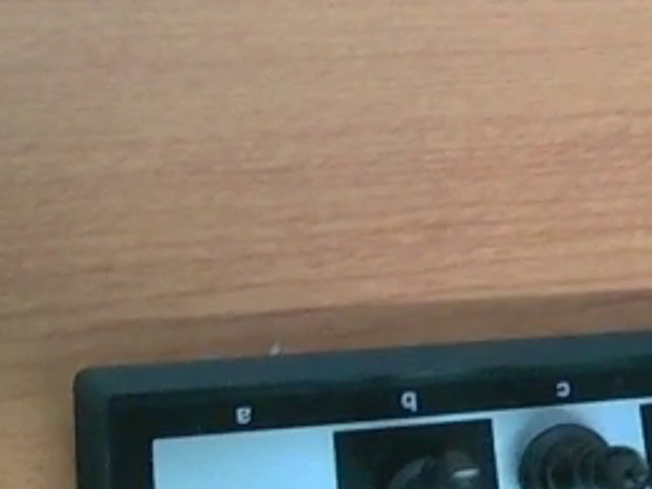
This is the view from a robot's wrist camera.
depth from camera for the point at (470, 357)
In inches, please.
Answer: about 7.6 inches
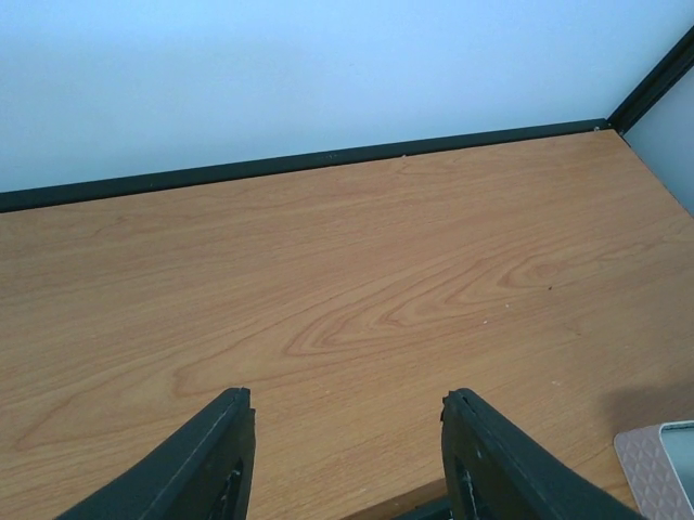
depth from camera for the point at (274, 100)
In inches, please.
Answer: about 17.0 inches
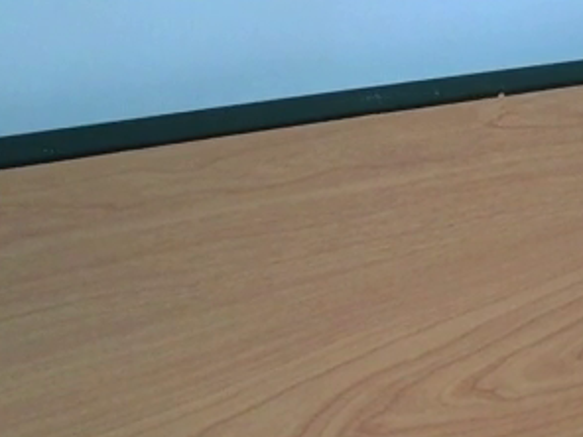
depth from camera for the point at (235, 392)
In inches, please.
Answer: about 14.8 inches
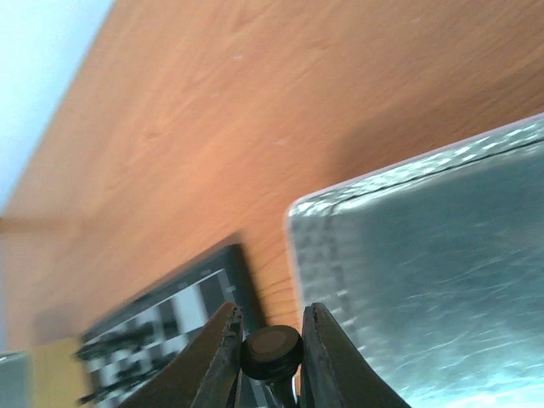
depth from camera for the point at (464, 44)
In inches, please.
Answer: about 6.5 inches
